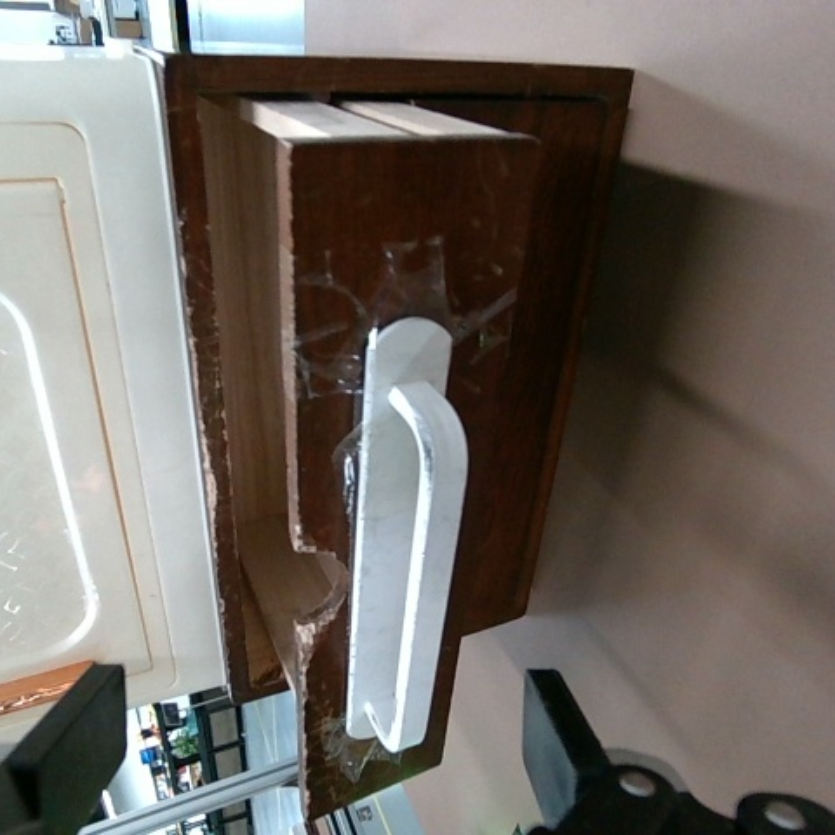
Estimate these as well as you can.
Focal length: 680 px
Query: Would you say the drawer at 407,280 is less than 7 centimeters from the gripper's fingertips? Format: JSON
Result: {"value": false}
